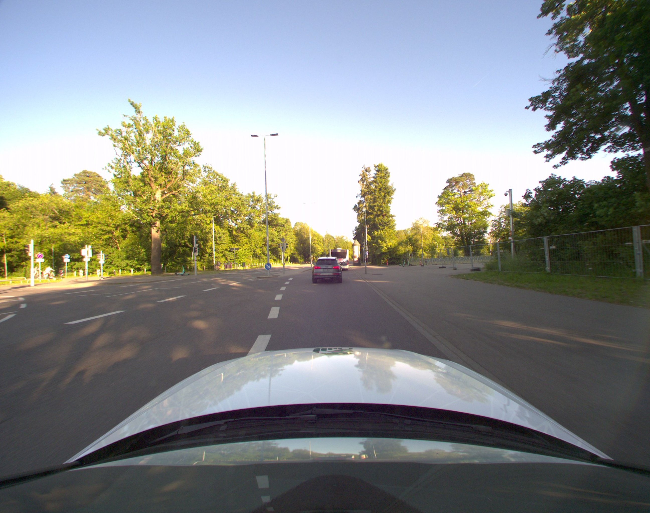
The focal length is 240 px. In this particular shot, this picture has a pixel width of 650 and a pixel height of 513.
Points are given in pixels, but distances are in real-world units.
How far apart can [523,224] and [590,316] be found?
11.0m

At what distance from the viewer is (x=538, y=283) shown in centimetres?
930

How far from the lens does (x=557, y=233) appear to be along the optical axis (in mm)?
12455

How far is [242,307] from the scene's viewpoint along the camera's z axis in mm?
7490

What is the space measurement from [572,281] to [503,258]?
8.85 meters

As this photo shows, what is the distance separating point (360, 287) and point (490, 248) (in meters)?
10.5

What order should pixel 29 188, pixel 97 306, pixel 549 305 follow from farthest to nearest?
pixel 29 188, pixel 97 306, pixel 549 305

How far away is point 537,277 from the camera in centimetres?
1038

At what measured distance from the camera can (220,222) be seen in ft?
187

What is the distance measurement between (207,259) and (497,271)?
45.2 metres

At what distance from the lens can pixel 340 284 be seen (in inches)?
542

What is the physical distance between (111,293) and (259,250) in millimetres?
54347

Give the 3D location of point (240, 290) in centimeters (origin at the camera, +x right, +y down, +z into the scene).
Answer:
(-428, 167, 1168)

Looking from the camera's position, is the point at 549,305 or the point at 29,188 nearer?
the point at 549,305

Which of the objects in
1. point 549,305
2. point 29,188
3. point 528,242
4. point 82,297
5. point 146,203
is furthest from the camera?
point 29,188

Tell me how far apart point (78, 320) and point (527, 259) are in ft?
65.7

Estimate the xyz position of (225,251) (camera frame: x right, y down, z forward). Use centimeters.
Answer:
(-2261, -75, 5307)

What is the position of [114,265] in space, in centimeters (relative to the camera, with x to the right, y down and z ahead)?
(-3464, 170, 3928)

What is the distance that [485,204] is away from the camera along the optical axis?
60.2 m

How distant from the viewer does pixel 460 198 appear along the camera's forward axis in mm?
57228

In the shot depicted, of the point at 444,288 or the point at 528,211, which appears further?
the point at 528,211

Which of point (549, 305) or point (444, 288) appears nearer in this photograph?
point (549, 305)

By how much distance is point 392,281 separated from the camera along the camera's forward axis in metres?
13.8
